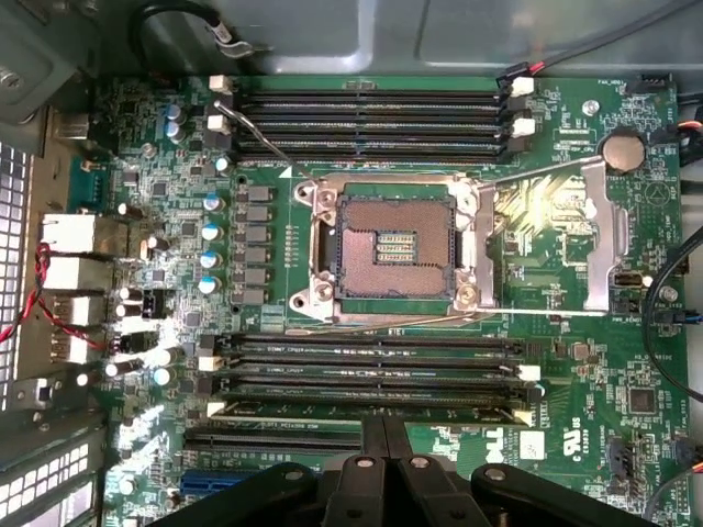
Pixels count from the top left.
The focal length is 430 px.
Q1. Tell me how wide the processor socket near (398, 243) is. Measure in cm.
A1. around 5.7 cm

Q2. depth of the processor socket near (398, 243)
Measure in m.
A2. around 0.218 m

